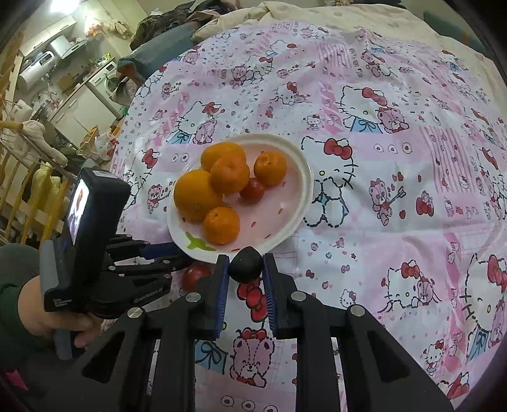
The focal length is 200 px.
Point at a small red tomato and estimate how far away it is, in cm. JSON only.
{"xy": [253, 189], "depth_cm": 23.4}
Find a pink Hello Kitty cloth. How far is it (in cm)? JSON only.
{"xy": [396, 152], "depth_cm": 19.1}
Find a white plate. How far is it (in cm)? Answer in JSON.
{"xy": [298, 158], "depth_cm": 23.3}
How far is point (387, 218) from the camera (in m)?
0.18
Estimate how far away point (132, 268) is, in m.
0.15
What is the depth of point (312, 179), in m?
0.21
